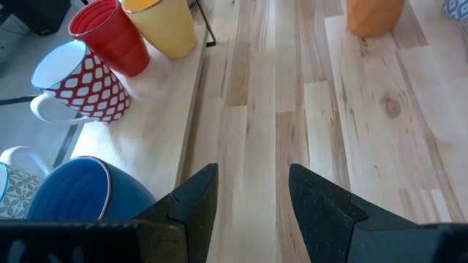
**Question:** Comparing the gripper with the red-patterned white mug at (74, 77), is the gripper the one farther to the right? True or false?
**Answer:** true

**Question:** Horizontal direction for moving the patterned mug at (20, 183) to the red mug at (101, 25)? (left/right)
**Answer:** right

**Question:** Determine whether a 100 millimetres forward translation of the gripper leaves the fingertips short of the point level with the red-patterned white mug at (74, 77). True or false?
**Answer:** true

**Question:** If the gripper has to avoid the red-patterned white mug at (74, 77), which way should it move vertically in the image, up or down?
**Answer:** down

